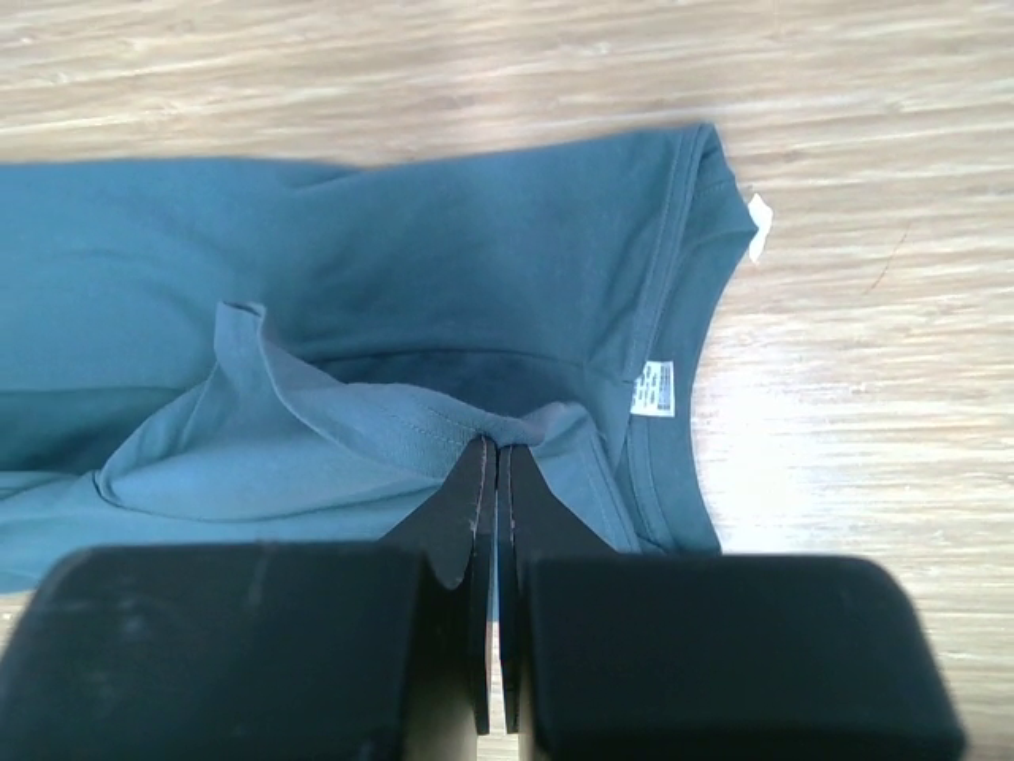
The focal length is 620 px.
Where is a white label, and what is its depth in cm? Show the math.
Position in the image: (653, 389)
Opposite edges: (652, 362), (652, 416)
Apparent size = 416 − 362 = 54 px
Real size ≈ 2.5 cm
Depth = focal length × real size ÷ apparent size = 620 × 2.5 ÷ 54 = 28.7 cm
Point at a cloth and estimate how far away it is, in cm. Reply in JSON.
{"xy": [178, 349], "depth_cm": 33.0}
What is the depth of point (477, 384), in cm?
31.0
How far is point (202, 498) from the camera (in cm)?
24.9
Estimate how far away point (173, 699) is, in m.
0.030
